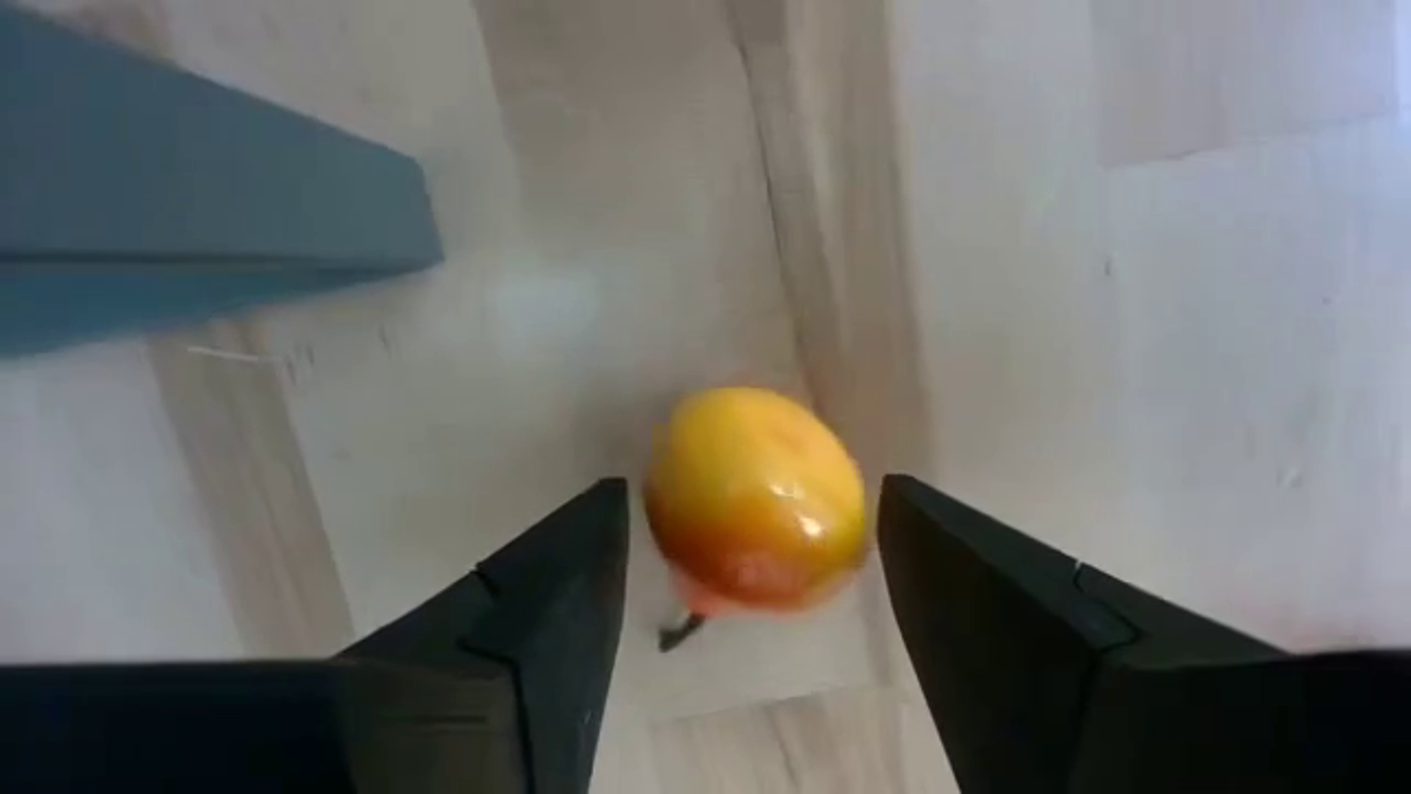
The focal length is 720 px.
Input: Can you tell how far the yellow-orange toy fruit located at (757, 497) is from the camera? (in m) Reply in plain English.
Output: The yellow-orange toy fruit located at (757, 497) appears at a camera distance of 0.092 m.
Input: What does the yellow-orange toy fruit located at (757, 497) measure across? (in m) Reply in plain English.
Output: To fit around the yellow-orange toy fruit located at (757, 497), the fingers should spread 0.030 m.
